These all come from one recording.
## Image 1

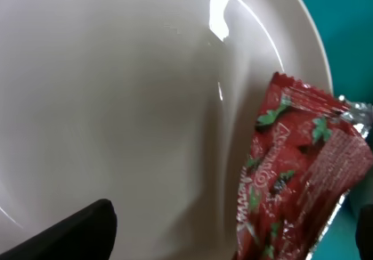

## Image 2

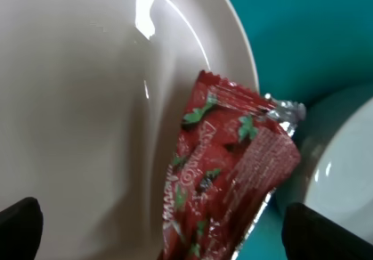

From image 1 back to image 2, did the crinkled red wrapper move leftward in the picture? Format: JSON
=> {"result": "yes"}
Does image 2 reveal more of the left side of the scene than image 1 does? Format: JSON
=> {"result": "no"}
